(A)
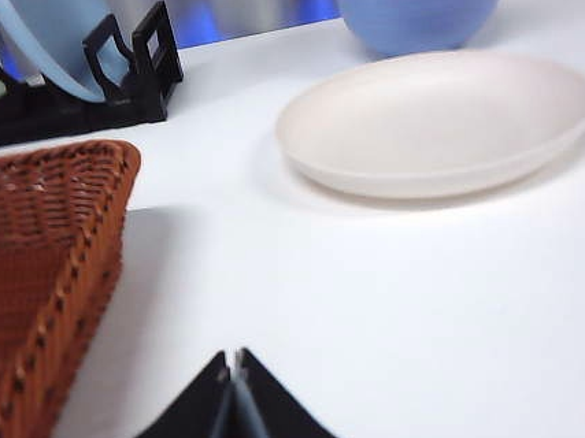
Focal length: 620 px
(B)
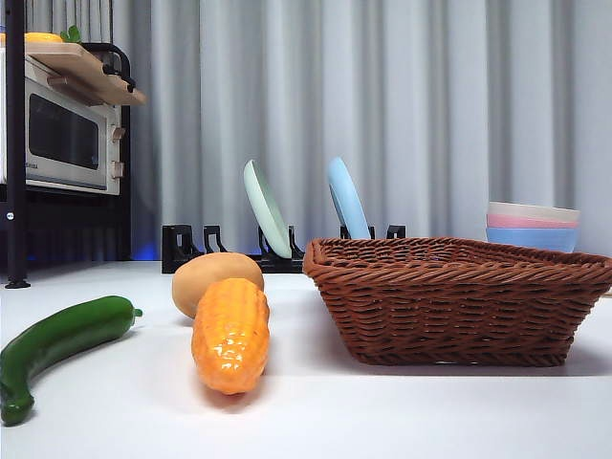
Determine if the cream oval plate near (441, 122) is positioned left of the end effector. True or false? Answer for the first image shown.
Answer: False.
